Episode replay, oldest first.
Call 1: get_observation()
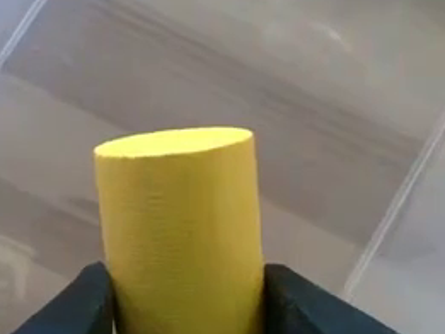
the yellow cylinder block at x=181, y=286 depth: 9.1 cm
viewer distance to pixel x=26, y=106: 14.9 cm
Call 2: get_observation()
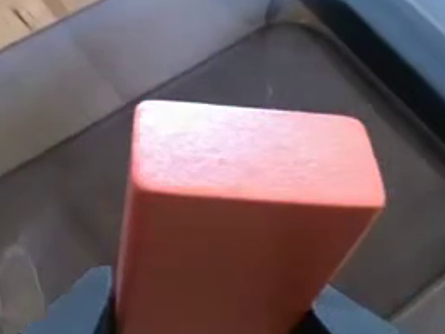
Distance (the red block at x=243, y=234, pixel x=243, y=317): 2.2 cm
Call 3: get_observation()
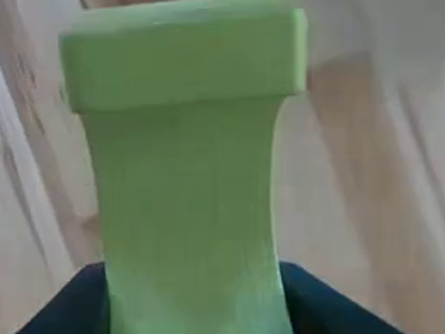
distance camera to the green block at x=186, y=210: 8.6 cm
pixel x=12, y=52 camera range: 24.3 cm
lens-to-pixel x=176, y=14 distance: 7.6 cm
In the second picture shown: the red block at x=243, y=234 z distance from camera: 7.2 cm
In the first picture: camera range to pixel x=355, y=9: 17.2 cm
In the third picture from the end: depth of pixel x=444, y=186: 17.2 cm
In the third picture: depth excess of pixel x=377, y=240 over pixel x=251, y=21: 20.5 cm
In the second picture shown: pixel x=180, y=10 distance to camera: 20.3 cm
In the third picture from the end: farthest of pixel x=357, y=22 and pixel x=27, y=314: Pixel x=357, y=22
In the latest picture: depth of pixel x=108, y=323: 8.7 cm
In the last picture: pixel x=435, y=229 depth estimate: 28.8 cm
